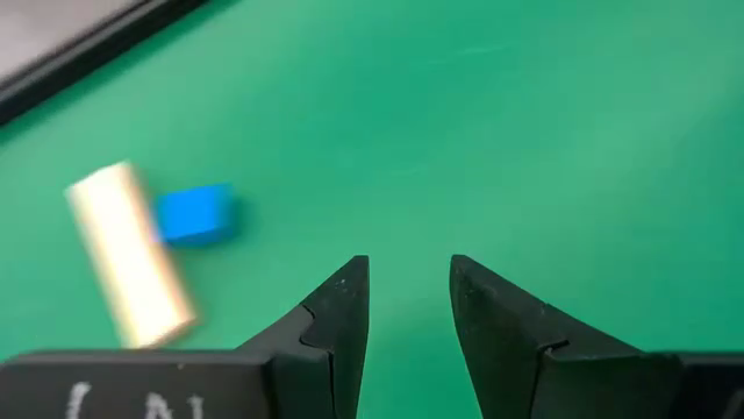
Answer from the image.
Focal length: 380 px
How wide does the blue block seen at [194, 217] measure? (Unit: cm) ~4.1 cm
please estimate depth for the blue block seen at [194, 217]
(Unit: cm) ~22.3 cm
